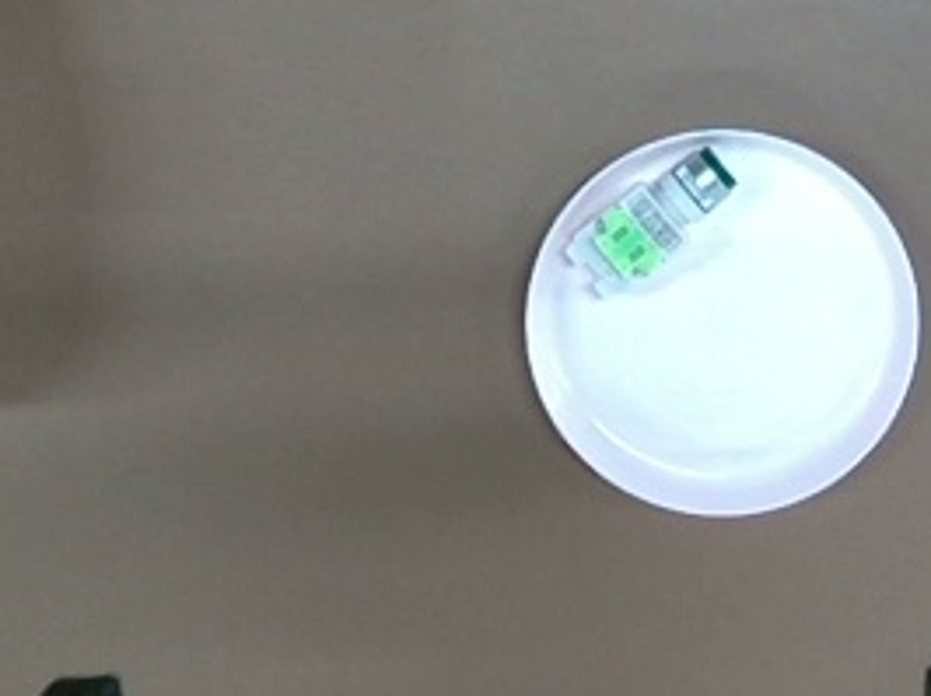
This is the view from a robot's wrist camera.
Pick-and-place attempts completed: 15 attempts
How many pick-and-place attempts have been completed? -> 15 attempts
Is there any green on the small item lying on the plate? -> Yes, it has a bright green section.
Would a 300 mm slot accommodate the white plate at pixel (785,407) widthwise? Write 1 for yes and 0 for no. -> 1
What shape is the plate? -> Round
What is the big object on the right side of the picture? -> A white plate
